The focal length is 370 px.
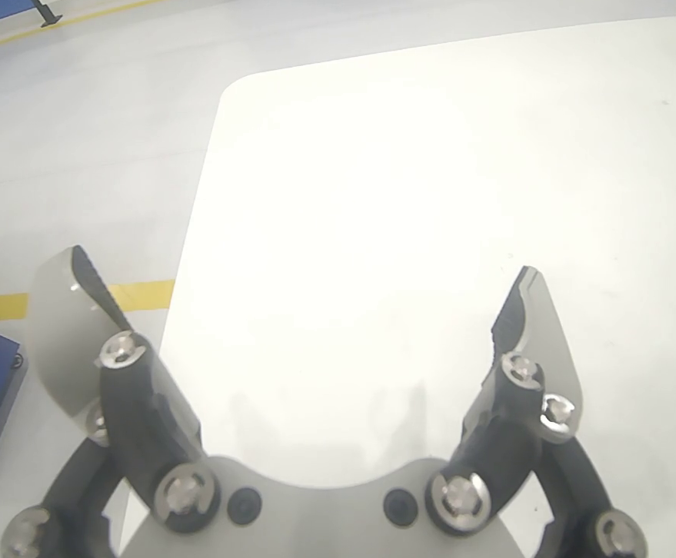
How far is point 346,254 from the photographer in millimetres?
335

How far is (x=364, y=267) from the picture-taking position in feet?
1.068

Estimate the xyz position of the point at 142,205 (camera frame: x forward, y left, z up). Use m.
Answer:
(1.407, 0.773, 0.289)

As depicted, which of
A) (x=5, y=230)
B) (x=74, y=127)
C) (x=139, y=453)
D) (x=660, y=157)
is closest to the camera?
(x=139, y=453)

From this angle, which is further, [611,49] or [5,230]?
[5,230]

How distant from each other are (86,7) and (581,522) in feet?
13.414

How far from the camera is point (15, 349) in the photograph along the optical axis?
1086 millimetres

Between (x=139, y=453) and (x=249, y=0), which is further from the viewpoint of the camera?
(x=249, y=0)

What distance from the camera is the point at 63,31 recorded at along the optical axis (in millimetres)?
2572

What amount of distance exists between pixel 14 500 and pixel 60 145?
5.196ft

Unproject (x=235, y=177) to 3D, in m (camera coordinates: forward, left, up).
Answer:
(0.409, 0.116, 0.116)

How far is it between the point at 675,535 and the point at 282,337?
0.907 feet

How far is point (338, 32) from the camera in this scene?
1.872 m

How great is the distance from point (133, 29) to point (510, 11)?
2.409 meters

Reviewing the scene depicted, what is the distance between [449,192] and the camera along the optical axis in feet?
1.163

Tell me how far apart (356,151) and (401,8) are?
6.694 ft

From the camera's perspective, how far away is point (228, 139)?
17.58 inches

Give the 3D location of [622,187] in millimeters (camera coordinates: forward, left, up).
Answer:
(330, -261, 83)

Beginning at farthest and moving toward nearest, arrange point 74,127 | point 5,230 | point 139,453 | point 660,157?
point 74,127
point 5,230
point 660,157
point 139,453

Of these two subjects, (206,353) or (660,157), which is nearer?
(206,353)

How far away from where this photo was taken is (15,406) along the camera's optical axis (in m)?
1.088

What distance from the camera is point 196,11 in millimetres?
2321

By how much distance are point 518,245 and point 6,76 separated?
353.0 centimetres
